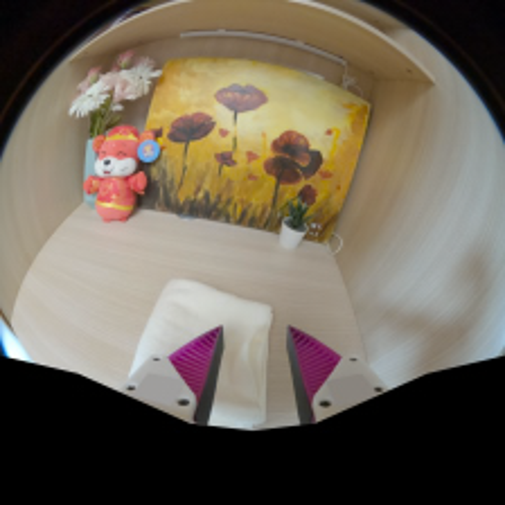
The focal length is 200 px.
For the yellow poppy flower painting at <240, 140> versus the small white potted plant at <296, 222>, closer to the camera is the yellow poppy flower painting.
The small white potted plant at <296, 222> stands 4.6 inches high.
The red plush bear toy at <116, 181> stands 8.0 inches high.
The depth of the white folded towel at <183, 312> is 8.8 inches.
